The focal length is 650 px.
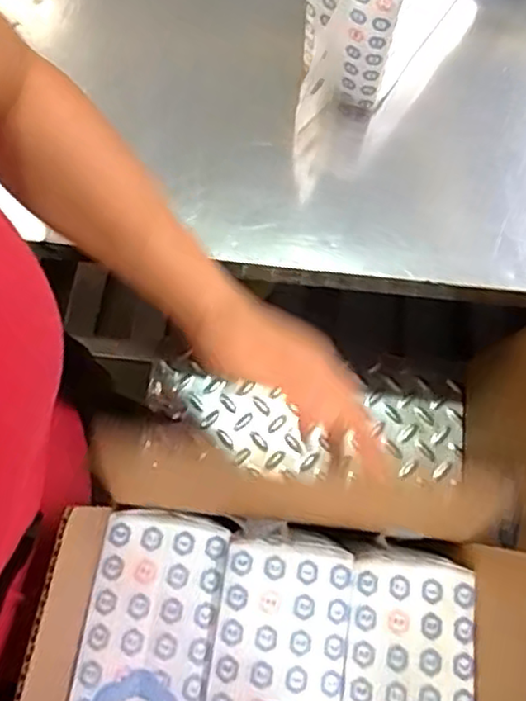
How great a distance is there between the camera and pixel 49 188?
0.403 meters

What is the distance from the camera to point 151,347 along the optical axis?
3.082ft

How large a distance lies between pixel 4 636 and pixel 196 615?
140 mm

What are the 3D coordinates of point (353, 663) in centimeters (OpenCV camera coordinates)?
(6.2, 19.6, 48.9)

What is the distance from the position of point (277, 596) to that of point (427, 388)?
44.8 cm

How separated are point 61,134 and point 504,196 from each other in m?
0.417

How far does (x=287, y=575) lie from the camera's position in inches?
19.46

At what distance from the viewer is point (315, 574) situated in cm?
49.5

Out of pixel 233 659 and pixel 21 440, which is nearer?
pixel 21 440

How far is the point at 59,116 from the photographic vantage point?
39.2 centimetres

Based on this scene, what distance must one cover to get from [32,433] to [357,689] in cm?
30.9

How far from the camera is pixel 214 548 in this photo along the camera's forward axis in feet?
1.677

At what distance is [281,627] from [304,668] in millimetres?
27

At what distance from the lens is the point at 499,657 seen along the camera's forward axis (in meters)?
0.494

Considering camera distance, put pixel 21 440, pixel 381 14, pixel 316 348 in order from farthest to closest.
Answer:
1. pixel 381 14
2. pixel 316 348
3. pixel 21 440

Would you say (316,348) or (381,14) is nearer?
(316,348)

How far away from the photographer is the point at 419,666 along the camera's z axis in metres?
0.490

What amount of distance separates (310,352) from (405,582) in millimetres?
197

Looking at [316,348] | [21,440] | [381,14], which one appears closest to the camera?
[21,440]

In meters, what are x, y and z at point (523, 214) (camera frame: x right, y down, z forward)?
(0.245, -0.129, 0.589)

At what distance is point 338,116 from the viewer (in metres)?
0.630

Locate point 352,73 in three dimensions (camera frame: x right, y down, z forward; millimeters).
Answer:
(83, -257, 561)
